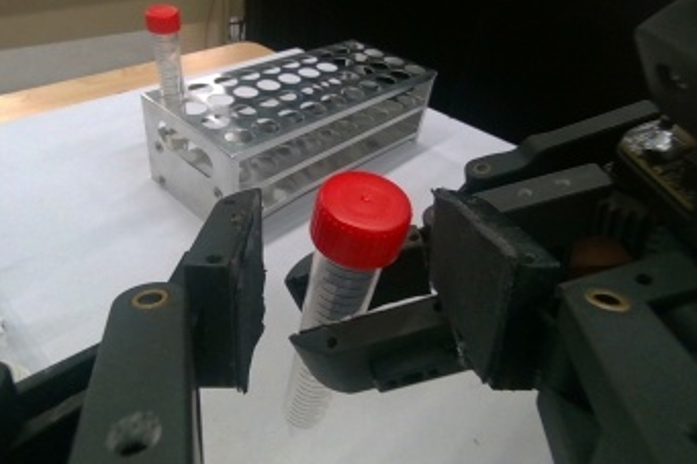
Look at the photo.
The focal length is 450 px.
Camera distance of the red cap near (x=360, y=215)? around 9.3cm
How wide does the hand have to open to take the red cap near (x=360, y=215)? around 2.0cm
